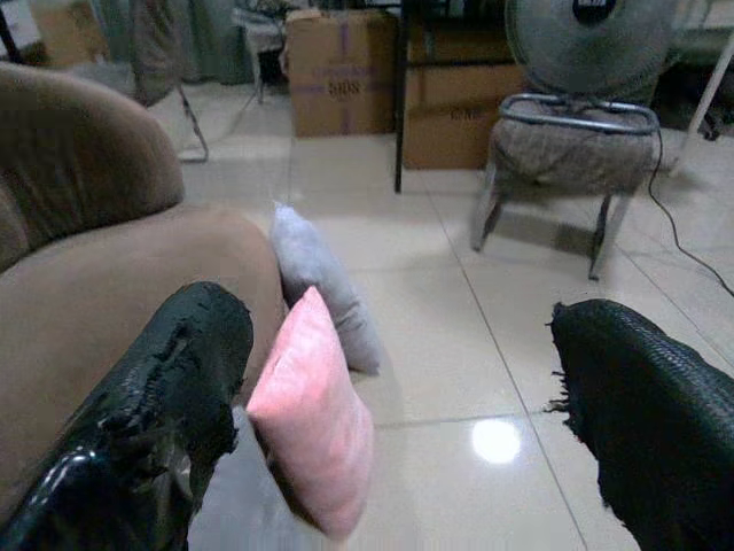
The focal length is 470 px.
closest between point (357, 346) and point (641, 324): point (641, 324)
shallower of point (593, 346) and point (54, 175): point (593, 346)
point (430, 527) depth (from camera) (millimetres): 843
